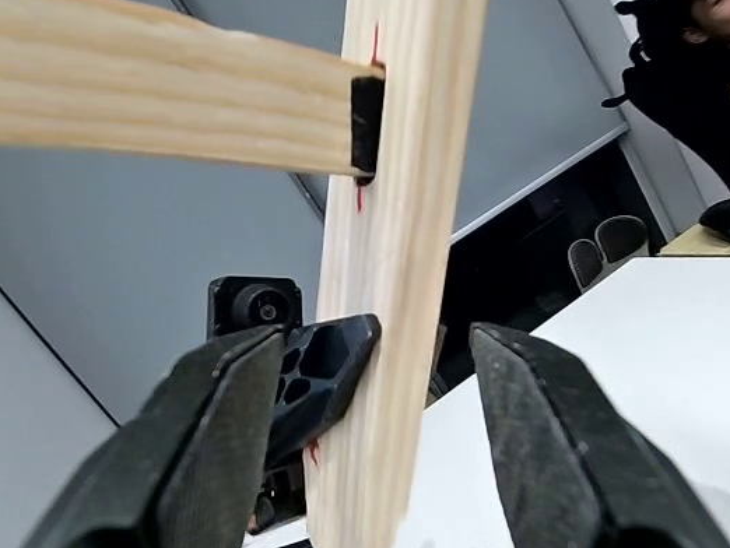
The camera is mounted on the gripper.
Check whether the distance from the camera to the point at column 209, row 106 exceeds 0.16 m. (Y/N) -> N
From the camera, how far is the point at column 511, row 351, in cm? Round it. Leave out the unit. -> 8
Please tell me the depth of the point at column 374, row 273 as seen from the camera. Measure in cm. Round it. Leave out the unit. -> 11
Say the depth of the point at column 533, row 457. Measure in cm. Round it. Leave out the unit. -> 7
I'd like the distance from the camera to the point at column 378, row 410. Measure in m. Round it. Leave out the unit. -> 0.10
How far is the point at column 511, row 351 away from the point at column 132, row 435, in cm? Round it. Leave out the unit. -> 6
